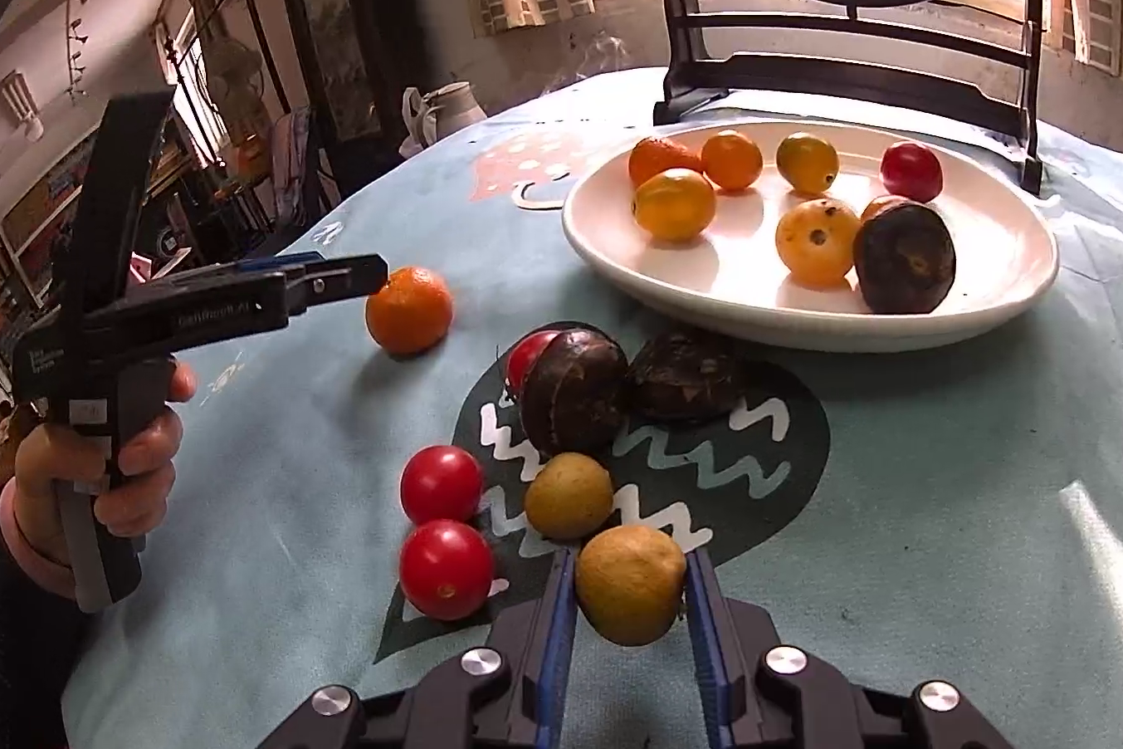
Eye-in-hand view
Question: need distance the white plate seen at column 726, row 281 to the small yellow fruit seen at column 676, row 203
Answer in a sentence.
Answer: They're about 4.7 cm apart.

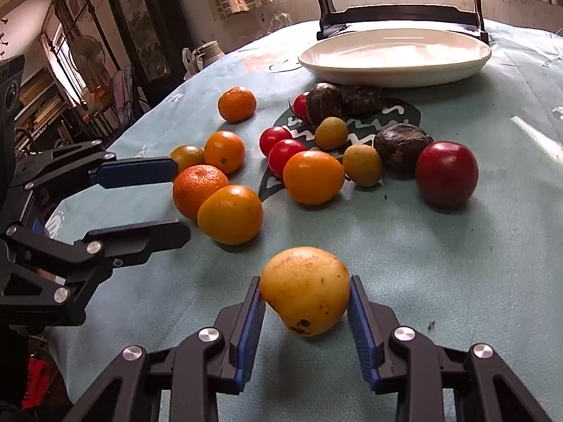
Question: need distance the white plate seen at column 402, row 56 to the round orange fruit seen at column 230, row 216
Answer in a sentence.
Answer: They're about 32.8 cm apart.

